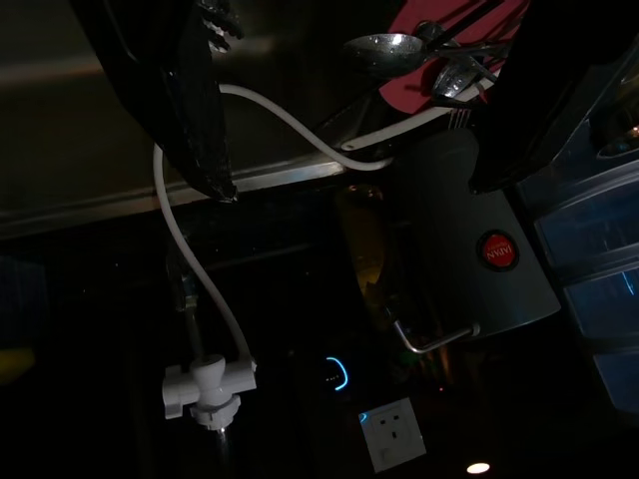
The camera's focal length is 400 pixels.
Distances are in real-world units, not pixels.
How distant is the spot at x=400, y=300 from the spot at x=3, y=362?
49.8 cm
Please tell me the depth of the spot at x=3, y=362 as seen from the camera.
45.4 cm
Tell me the distance from the viewpoint to the spot at x=281, y=84.
51.4 cm
Which is closest to the camera between the spot at x=483, y=75 and the spot at x=200, y=285?
The spot at x=483, y=75
